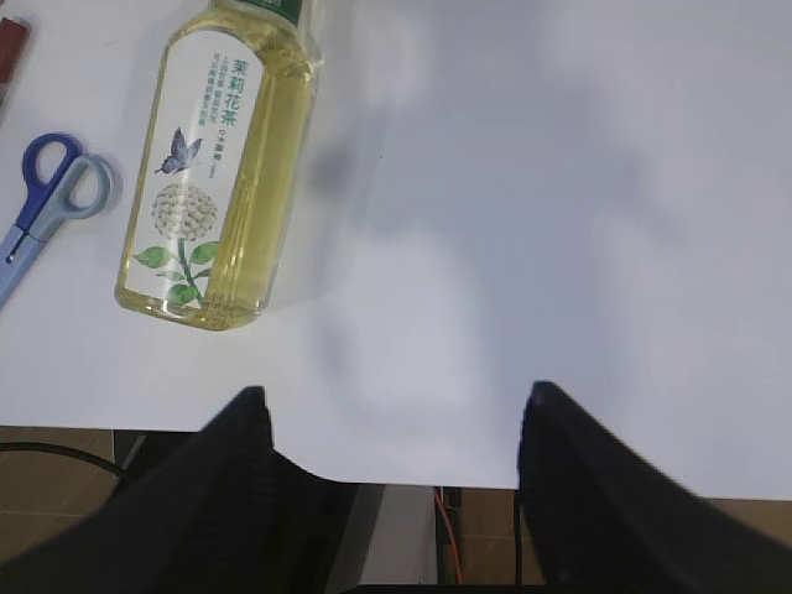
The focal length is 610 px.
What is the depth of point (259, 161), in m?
0.271
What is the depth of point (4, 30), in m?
0.321
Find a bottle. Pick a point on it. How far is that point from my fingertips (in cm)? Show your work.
Where the fingertips would meet: pixel (392, 401), depth ≈ 12.1 cm
Bottle: pixel (223, 160), depth ≈ 26.3 cm
Forward = object depth − fingertip depth = 26.3 − 12.1 = 14.2 cm
Right of the fingertips ≈ -7.4 cm
Down from the fingertips ≈ -7.4 cm
Straight-line distance = √(forward² + right² + down²) = √(14.2² + (-7.4)² + (-7.4)²) = 17.6 cm
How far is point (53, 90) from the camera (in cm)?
33.2
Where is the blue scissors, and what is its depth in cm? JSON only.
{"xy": [48, 203], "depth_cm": 32.7}
